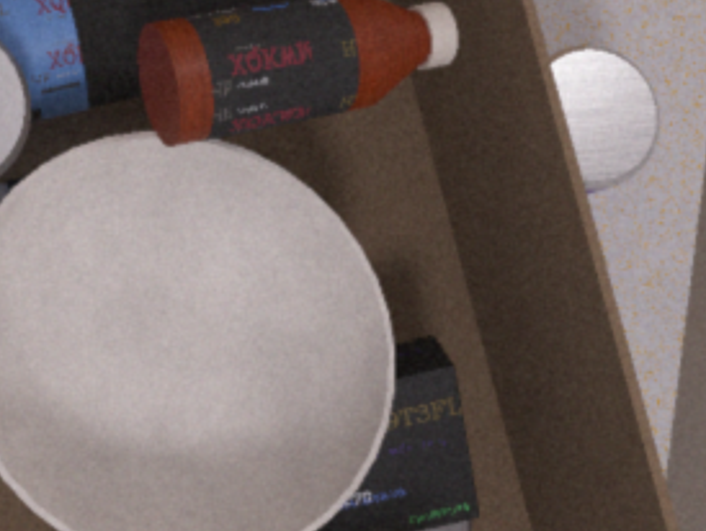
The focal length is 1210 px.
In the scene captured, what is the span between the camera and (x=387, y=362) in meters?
0.56

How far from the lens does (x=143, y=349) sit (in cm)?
57.6

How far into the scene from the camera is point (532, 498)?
0.71 m

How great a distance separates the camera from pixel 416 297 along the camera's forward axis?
2.340ft

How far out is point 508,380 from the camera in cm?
69.5

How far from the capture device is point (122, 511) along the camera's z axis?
0.53 m

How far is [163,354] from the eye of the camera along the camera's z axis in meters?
0.58

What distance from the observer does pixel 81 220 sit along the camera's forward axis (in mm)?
563

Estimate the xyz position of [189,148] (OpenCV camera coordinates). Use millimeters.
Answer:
(-76, -55, 561)

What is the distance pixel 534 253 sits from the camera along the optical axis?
24.35 inches
